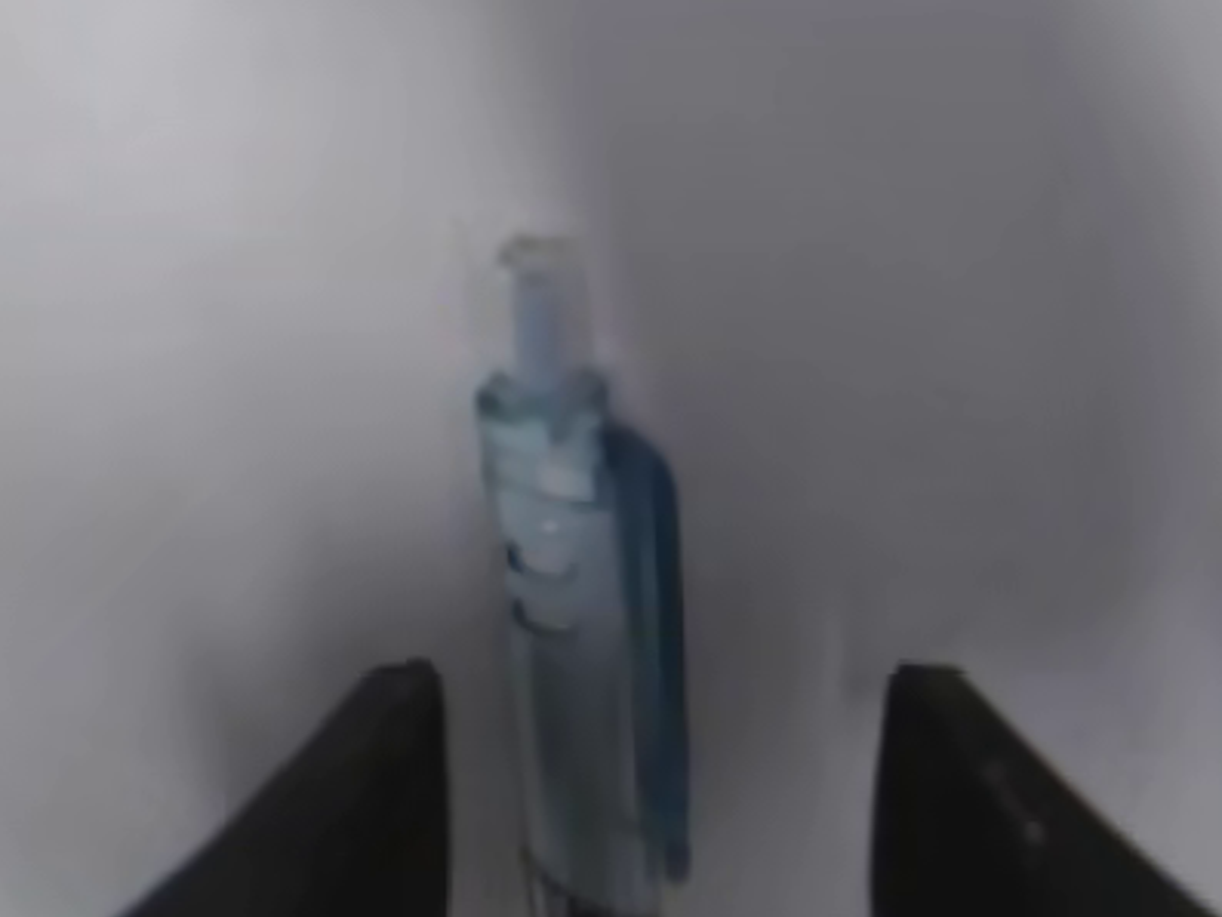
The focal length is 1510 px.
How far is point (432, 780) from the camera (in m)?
0.11
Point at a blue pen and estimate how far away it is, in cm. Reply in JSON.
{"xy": [583, 496], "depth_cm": 11.8}
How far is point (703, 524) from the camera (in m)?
0.13
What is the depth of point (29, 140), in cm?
11.2
